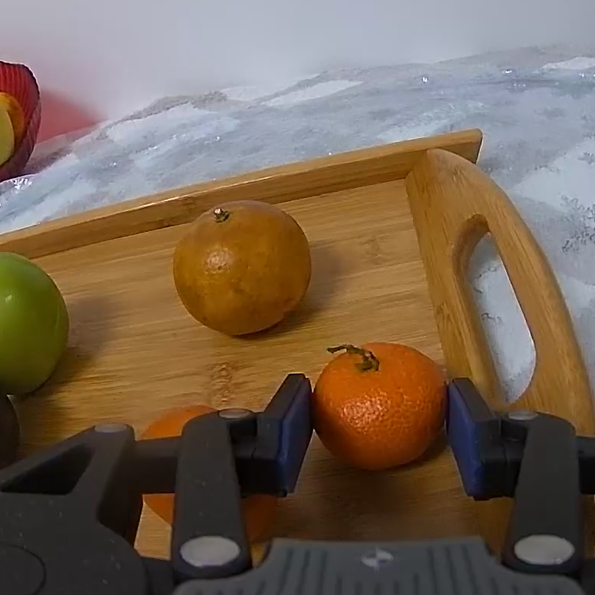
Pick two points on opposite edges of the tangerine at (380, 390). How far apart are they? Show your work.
Physical size ≈ 3.2 cm
Opposite edges: (380, 342), (380, 471)
Apparent size = 471 - 342 = 129 px
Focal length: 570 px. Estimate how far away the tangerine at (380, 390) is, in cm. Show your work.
Depth = focal length * physical size / apparent size = 570 * 3.2 / 129 = 14.1 cm
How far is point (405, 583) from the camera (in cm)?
5.2
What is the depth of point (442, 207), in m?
0.247
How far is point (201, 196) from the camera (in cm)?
29.6
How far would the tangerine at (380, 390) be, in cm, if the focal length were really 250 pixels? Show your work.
Depth = focal length * physical size / apparent size = 250 * 3.2 / 129 = 6.2 cm
